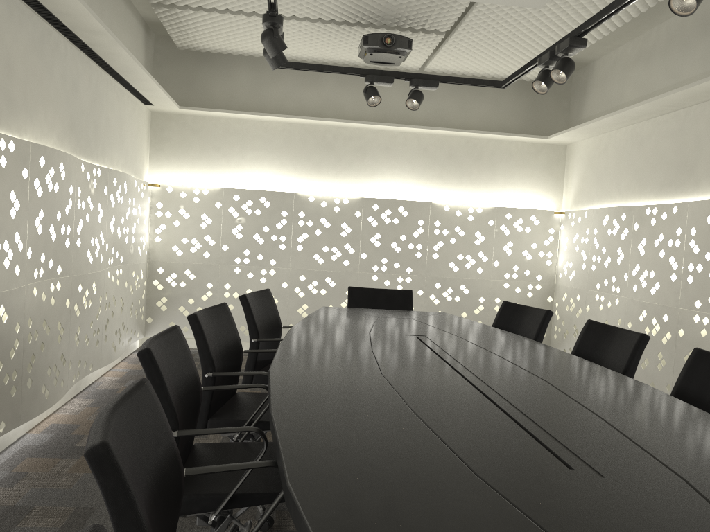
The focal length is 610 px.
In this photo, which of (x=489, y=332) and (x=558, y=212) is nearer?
(x=489, y=332)

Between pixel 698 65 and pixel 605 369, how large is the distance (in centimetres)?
261

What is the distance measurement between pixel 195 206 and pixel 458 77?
2.51 meters

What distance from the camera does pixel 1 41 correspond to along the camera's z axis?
2.58 meters

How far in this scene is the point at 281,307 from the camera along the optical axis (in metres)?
5.31

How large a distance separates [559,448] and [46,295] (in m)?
2.68

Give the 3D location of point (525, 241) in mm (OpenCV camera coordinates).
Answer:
(1519, -220, 5488)

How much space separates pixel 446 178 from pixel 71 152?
3.19 metres

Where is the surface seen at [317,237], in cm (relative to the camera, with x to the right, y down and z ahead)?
(-32, -24, 530)

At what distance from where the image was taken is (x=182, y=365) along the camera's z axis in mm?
1896

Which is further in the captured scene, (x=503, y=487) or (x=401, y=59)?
(x=401, y=59)

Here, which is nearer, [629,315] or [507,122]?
[629,315]

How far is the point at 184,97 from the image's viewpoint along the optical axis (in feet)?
17.3

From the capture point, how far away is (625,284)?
173 inches

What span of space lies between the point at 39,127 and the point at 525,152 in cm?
405

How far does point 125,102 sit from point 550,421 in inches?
156

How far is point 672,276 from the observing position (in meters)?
3.96

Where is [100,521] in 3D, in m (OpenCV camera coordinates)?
(-0.91, 0.92, 2.20)

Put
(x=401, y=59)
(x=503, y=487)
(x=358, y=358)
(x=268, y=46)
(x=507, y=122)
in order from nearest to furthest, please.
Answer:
(x=503, y=487) → (x=358, y=358) → (x=268, y=46) → (x=401, y=59) → (x=507, y=122)

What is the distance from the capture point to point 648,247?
4.13 metres

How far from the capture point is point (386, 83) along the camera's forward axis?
12.4 ft

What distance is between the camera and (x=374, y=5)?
376 centimetres

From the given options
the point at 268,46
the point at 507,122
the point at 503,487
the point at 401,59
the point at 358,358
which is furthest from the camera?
the point at 507,122
